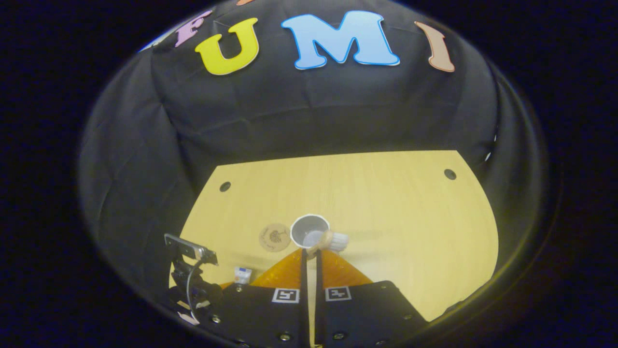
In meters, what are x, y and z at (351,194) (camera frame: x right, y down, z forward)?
(0.126, 0.016, 0.412)

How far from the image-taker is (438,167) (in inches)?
15.62

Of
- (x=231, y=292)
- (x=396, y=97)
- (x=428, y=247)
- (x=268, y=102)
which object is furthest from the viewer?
(x=268, y=102)

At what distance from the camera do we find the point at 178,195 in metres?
0.850

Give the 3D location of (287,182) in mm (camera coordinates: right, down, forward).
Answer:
(-53, -22, 491)

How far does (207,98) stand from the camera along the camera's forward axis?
0.516 metres

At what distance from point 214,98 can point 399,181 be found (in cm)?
81.5

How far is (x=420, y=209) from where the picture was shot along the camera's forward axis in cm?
32.8

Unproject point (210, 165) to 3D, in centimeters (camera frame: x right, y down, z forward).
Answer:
(-59.7, -16.9, 87.0)

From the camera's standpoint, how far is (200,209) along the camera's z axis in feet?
1.592

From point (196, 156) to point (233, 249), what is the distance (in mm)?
803

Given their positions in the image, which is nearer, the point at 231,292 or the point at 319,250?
the point at 231,292

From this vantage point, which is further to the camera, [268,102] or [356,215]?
[268,102]

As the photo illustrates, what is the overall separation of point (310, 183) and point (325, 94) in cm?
35.3

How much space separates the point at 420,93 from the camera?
0.344m

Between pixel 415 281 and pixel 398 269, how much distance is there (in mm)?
57

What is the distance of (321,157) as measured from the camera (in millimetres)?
547

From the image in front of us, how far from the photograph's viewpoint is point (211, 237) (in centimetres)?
40.0

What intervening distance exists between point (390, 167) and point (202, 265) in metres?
0.662

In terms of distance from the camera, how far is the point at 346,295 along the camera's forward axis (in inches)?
2.58

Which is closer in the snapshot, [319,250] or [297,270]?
[297,270]

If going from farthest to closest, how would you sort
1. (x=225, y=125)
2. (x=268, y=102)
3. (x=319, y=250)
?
(x=225, y=125), (x=268, y=102), (x=319, y=250)

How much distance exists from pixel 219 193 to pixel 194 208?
0.129 m
